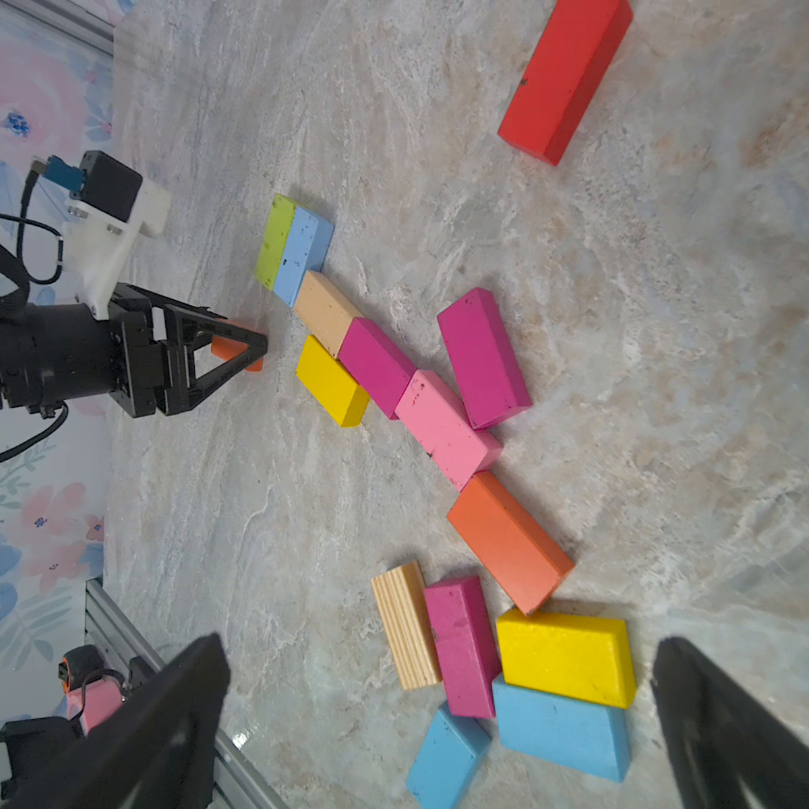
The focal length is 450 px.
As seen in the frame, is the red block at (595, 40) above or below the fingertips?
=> above
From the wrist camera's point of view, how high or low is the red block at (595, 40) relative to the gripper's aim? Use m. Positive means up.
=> 0.130
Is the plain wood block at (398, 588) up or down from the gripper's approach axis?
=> down
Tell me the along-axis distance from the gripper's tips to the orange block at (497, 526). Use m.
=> 0.108
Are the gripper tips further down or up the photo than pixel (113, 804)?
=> up
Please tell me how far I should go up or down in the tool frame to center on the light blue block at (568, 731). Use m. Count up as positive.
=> -0.119
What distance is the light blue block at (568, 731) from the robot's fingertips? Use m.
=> 0.141
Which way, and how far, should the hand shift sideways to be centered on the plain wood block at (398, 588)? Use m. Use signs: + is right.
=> -0.031
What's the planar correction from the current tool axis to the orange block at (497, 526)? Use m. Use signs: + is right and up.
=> 0.022, -0.058
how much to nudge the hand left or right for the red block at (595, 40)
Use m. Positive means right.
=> 0.059
